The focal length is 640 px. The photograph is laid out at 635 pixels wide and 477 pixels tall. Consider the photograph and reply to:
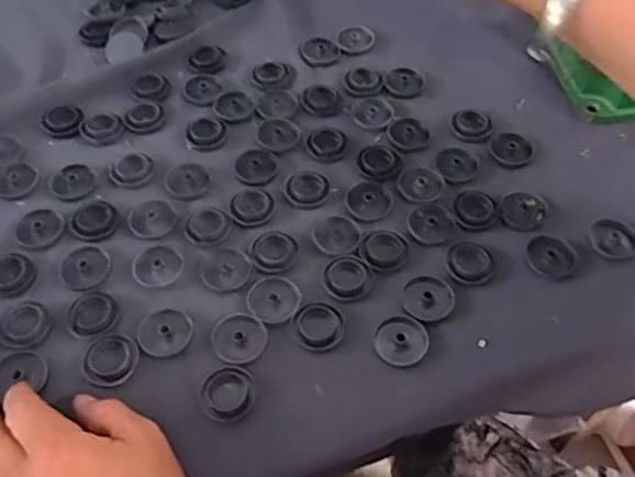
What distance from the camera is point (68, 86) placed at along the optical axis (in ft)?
1.759

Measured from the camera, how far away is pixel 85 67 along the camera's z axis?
0.549 m

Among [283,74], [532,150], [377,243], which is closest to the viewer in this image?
[377,243]

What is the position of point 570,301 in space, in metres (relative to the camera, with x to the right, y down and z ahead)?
(0.164, 0.041, 0.412)

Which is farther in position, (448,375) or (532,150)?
(532,150)

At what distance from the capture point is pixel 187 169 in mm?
479

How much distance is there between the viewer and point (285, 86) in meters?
0.532

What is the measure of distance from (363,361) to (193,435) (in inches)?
4.28

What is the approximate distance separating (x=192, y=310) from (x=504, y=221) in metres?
0.225

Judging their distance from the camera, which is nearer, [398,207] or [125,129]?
[398,207]

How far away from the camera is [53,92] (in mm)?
529

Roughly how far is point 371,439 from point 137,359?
0.491 ft

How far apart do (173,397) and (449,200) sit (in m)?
0.235

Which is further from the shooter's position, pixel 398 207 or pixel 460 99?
pixel 460 99

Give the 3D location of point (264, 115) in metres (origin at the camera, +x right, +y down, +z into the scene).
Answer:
(-0.043, -0.099, 0.516)

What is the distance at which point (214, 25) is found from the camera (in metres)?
0.581

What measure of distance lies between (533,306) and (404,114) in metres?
0.191

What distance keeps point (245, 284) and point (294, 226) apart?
0.185 ft

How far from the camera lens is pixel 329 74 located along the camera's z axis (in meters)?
0.542

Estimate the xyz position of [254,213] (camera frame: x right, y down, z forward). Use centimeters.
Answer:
(-4.5, -1.8, 45.5)

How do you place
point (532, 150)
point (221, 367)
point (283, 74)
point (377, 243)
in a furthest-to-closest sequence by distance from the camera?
1. point (283, 74)
2. point (532, 150)
3. point (377, 243)
4. point (221, 367)

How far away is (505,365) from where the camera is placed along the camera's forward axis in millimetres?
392

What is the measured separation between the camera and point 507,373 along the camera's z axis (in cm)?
39.1
